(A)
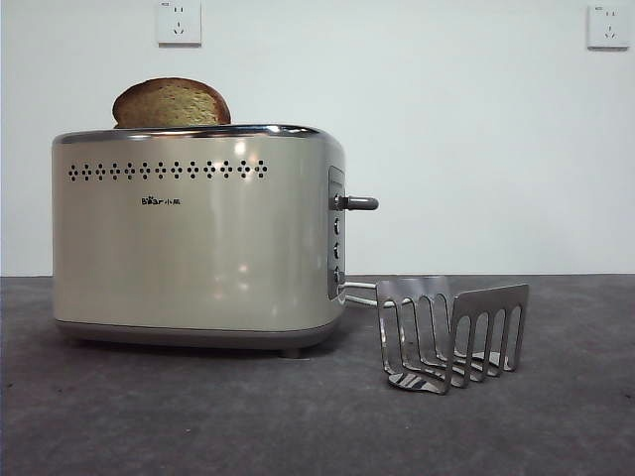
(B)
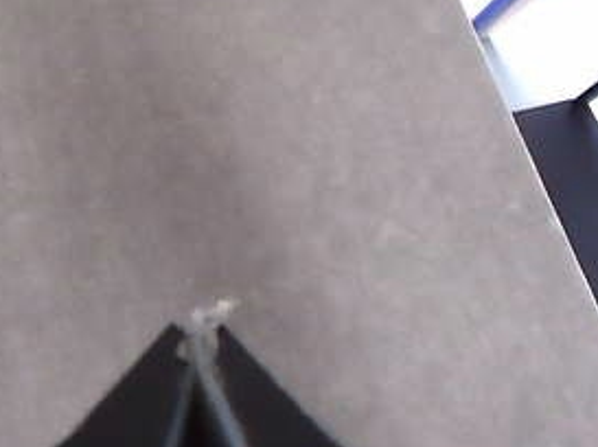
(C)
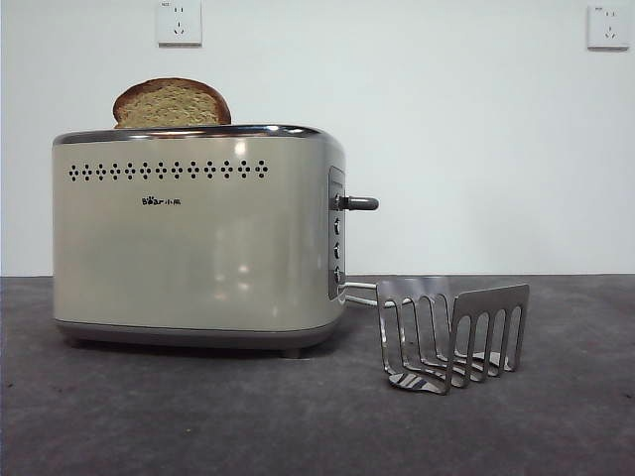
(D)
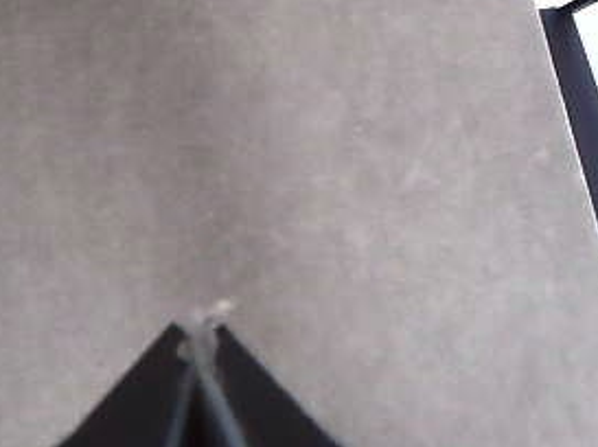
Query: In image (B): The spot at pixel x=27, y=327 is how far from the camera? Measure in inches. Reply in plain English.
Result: The spot at pixel x=27, y=327 lies at roughly 17.6 inches from the camera.
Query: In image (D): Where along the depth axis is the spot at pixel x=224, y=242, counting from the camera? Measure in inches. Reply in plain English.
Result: Relative to the camera, the spot at pixel x=224, y=242 sits at a depth of 17.7 inches.
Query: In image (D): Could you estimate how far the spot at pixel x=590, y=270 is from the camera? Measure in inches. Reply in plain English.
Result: The spot at pixel x=590, y=270 appears at a camera distance of 22.0 inches.
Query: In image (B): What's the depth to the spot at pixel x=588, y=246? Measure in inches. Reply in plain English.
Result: The camera's distance to the spot at pixel x=588, y=246 comes out to 45.1 inches.
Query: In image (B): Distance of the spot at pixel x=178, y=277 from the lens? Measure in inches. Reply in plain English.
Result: The distance from the camera to the spot at pixel x=178, y=277 is 19.2 inches.
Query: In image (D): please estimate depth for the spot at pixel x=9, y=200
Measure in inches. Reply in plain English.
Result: The spot at pixel x=9, y=200 lies at roughly 15.8 inches from the camera.
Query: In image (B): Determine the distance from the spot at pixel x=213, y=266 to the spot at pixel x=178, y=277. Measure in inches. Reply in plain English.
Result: The vector from the spot at pixel x=213, y=266 to the spot at pixel x=178, y=277 has a length of 0.8 inches.
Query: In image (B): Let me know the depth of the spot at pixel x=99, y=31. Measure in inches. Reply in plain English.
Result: Along the camera's viewing axis, the spot at pixel x=99, y=31 is 20.6 inches out.
